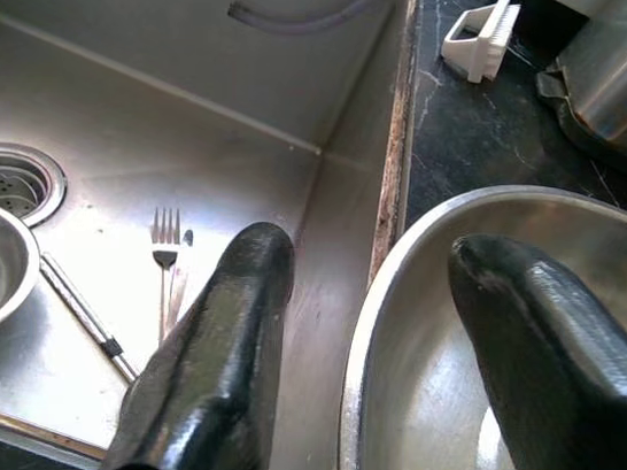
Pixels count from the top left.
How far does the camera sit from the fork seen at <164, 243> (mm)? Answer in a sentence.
The fork seen at <164, 243> sits 404 mm from the camera.

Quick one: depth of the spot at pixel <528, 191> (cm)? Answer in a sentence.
In camera coordinates, the spot at pixel <528, 191> has a depth of 15.7 cm.

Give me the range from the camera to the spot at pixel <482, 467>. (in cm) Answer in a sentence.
The camera is separated from the spot at pixel <482, 467> by 12.5 cm.

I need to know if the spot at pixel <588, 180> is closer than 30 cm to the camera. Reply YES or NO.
YES.

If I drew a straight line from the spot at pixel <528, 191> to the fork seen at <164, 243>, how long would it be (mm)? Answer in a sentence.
Measured in 3D, the distance from the spot at pixel <528, 191> to the fork seen at <164, 243> is 323 mm.

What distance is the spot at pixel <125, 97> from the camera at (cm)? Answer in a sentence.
In camera coordinates, the spot at pixel <125, 97> has a depth of 49.8 cm.

